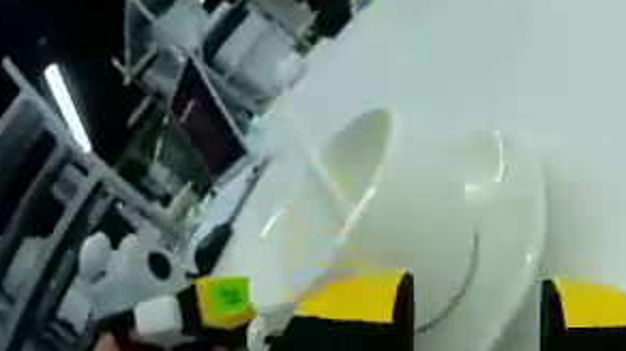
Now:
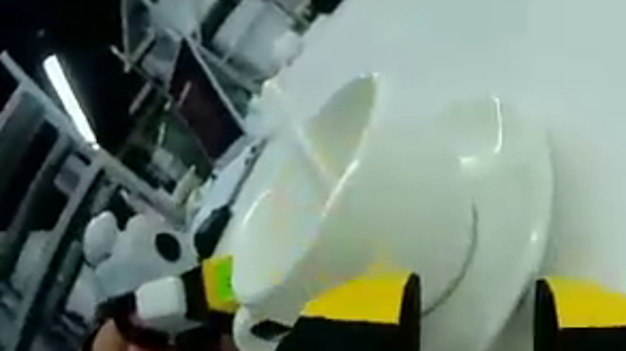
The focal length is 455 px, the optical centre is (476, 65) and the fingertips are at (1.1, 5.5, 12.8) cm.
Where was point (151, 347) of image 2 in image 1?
out of view
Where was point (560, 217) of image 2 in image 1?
[554, 243]
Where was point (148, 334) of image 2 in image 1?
[147, 348]
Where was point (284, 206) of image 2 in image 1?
[299, 228]
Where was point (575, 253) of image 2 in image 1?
[571, 272]
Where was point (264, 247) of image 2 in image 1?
[279, 267]
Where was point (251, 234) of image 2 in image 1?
[265, 253]
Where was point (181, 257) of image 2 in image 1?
[171, 276]
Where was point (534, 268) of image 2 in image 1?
[528, 288]
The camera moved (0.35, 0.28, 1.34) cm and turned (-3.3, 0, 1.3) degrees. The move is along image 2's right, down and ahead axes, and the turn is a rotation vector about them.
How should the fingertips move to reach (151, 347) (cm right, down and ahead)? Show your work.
Same point in image 1: out of view, so can't triangulate
Depth ~ 16.4 cm
Right of the camera ~ -17.9 cm
Down from the camera ~ 15.5 cm
From the fingertips = (right, down, depth) - fingertips = (-17.9, 15.5, 16.4) - (1.1, 5.5, 12.8) = (-19.0, 10.0, 3.6) cm
Between the fingers? no
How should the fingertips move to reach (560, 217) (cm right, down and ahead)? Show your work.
Same point in image 1: (554, 243)
Lens distortion: too large to triangulate
Depth ~ 15.4 cm
Right of the camera ~ 3.0 cm
Down from the camera ~ 5.4 cm
From the fingertips = (right, down, depth) - fingertips = (3.0, 5.4, 15.4) - (1.1, 5.5, 12.8) = (1.9, -0.1, 2.6) cm
Between the fingers? no
